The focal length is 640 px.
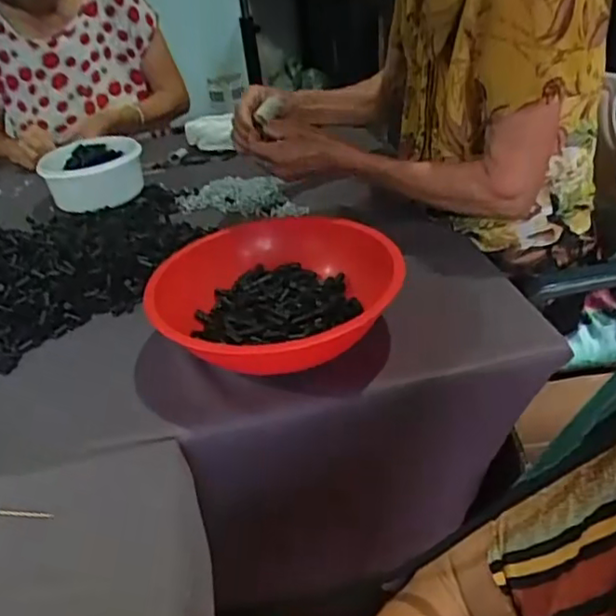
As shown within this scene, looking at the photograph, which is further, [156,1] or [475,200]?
[156,1]

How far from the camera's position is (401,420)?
60.8cm

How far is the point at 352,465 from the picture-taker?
2.079 ft

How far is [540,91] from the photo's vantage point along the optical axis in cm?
63.3

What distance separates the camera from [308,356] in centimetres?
54.9

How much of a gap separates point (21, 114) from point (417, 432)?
1093mm

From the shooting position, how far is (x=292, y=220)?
0.72 meters

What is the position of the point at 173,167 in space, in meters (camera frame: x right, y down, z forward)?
(-0.241, -0.251, 1.139)

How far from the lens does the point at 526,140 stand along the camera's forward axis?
0.69 m

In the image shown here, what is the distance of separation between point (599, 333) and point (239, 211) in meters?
0.54

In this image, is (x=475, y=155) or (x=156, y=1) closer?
(x=475, y=155)

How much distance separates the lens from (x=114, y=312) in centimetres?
75.3

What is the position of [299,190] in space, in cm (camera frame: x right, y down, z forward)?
(-1.3, -17.6, 95.2)

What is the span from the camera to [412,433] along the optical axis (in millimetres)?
623

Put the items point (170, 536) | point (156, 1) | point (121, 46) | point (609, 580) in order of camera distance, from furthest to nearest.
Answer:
1. point (156, 1)
2. point (121, 46)
3. point (170, 536)
4. point (609, 580)

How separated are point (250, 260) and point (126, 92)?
0.78 metres

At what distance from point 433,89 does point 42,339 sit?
0.55 meters

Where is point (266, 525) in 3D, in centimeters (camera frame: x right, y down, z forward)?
(-4.2, 22.1, 64.6)

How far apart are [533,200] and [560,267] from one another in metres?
0.10

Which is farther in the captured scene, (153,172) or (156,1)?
(156,1)

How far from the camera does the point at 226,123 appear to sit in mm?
1103

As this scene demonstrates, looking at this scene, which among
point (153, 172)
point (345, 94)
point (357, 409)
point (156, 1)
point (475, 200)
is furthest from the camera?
point (156, 1)

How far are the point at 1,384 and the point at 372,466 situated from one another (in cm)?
39.8
